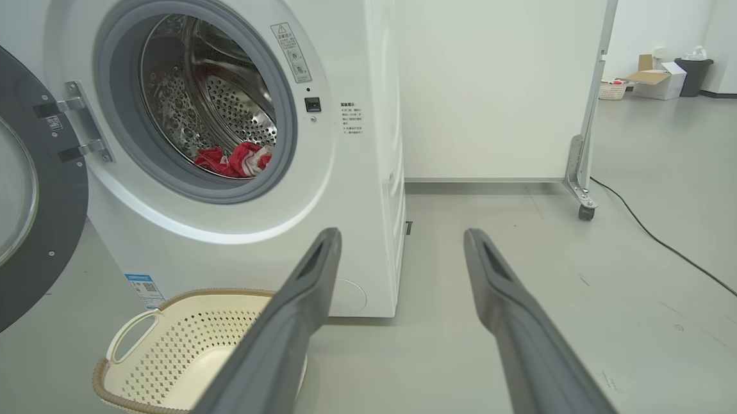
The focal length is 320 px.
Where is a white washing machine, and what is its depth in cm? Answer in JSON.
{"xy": [189, 69], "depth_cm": 73.3}
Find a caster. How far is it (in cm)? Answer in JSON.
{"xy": [585, 211], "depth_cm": 94.3}
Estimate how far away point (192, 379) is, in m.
0.552
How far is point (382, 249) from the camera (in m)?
0.537
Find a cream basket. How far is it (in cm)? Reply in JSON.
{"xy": [152, 382], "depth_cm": 49.6}
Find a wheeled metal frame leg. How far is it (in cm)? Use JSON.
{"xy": [577, 147], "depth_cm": 98.5}
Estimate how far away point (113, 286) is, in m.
0.800
